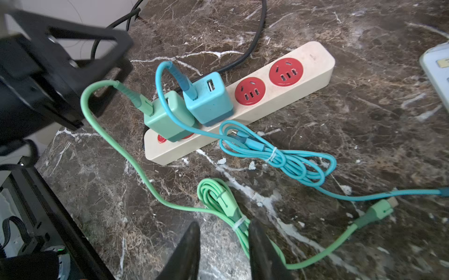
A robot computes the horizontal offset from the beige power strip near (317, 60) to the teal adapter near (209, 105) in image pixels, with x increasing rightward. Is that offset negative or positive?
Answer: Negative.
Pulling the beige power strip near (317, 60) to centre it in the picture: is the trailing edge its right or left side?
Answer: Right.
